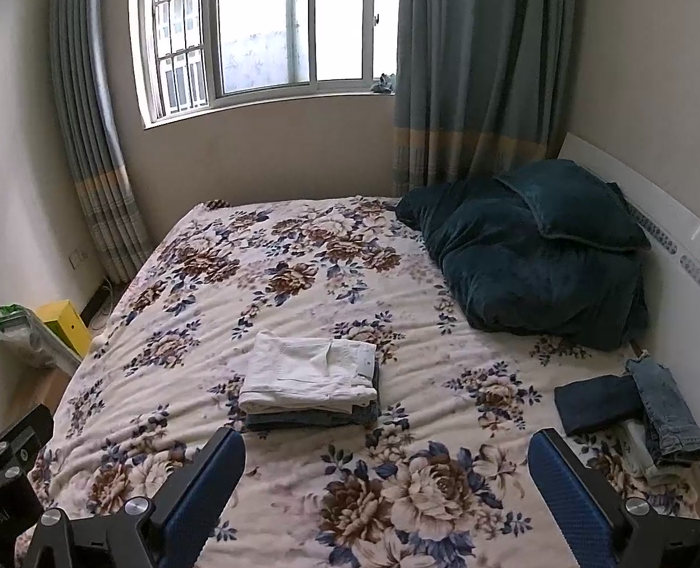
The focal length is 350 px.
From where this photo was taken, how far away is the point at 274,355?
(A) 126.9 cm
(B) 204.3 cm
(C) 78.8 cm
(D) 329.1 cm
(C)

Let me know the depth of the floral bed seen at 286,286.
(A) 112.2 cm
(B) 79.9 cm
(A)

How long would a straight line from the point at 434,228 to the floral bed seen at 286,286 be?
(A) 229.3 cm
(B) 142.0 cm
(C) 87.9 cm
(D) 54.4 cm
(D)

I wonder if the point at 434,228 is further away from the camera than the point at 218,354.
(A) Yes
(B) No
(A)

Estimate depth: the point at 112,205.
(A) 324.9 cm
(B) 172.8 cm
(B)

